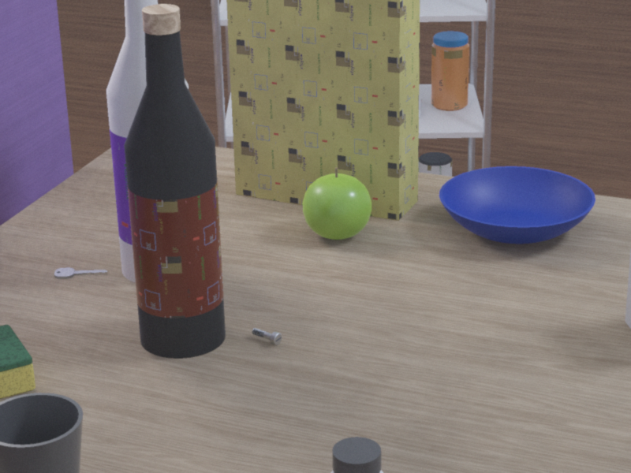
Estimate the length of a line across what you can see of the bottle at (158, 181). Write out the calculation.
True span ≈ 7.4 cm
Edge pixels: (127, 184), (216, 177)
Span in the image = sqrt((216 - 127)^2 + (184 - 177)^2) = 89 px
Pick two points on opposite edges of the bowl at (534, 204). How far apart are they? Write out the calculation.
True span ≈ 15.1 cm
Edge pixels: (443, 204), (593, 204)
Span in the image = 593 - 443 = 150 px
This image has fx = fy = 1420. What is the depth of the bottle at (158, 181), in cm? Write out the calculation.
Depth = focal length * true span / span in the image = 1420 * 7.4 / 89 = 118.1 cm
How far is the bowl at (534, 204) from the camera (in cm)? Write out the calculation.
Depth = focal length * true span / span in the image = 1420 * 15.1 / 150 = 142.9 cm
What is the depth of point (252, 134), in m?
1.525
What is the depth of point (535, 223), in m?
1.470
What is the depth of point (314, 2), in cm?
143.3
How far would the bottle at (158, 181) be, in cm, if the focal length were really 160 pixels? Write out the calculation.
Depth = focal length * true span / span in the image = 160 * 7.4 / 89 = 13.3 cm
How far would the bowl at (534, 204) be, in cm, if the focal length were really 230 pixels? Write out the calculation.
Depth = focal length * true span / span in the image = 230 * 15.1 / 150 = 23.2 cm
